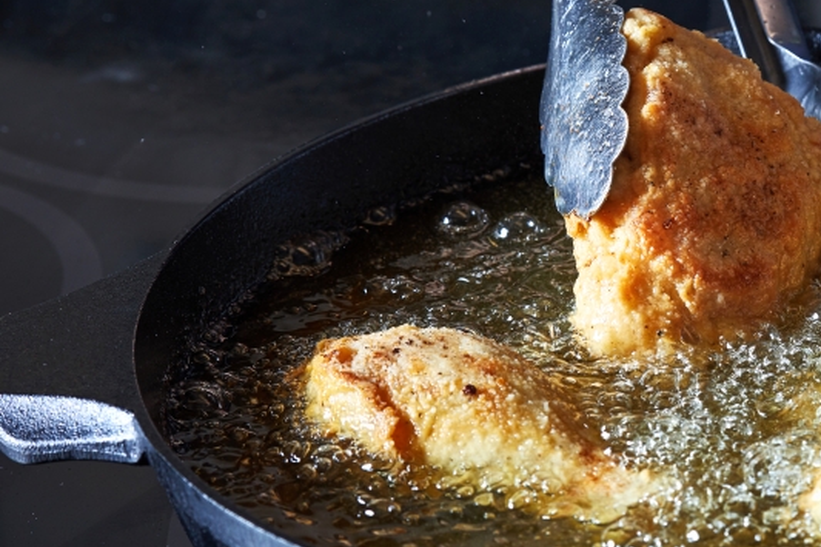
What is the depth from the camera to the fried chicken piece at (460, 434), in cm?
77.3
